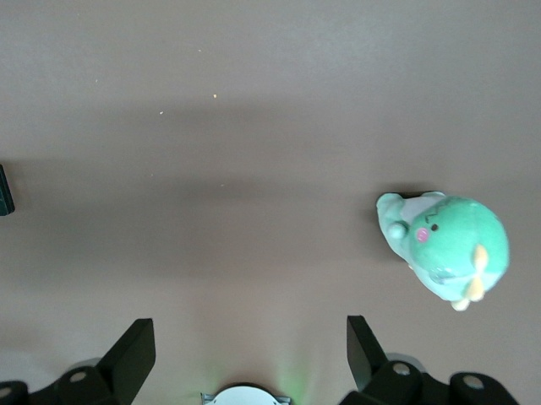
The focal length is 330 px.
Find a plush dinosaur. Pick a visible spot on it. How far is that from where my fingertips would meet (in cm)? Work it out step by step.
Where the fingertips would meet: at (251, 322), depth ≈ 16.4 cm
Plush dinosaur: at (445, 249), depth ≈ 35.3 cm
Ahead = object depth - fingertip depth = 35.3 - 16.4 = 18.9 cm
Right of the fingertips ≈ 19.9 cm
Down from the fingertips ≈ -1.0 cm
Straight-line distance = √(ahead² + right² + down²) = √(18.9² + 19.9² + (-1.0)²) = 27.5 cm
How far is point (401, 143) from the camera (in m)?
0.471
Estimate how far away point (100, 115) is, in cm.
47.4
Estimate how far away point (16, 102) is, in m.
0.472
